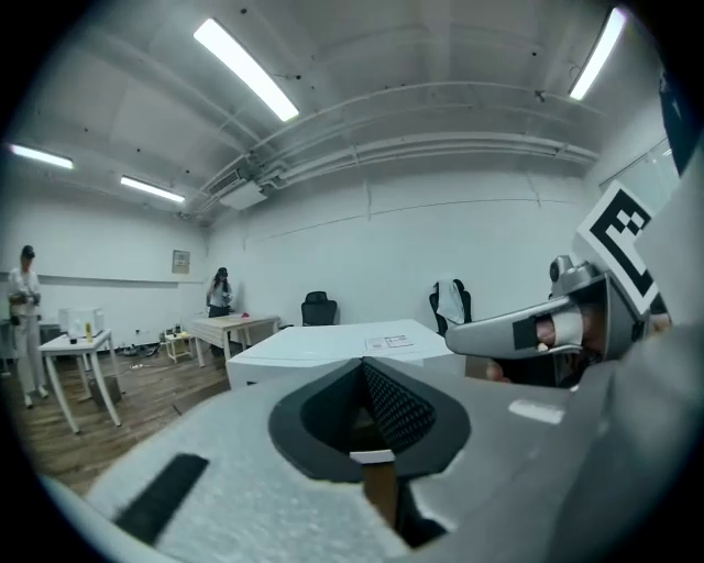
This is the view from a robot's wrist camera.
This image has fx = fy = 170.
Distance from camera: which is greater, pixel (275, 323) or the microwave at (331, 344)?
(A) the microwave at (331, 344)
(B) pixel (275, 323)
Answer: B
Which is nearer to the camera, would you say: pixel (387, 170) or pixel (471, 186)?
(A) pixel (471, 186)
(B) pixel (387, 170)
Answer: A
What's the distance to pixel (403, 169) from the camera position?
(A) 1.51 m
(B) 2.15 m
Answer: B
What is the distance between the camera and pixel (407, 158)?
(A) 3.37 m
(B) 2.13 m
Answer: B
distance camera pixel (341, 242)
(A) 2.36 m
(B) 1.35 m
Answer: A
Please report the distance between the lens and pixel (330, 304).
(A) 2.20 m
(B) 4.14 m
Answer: A
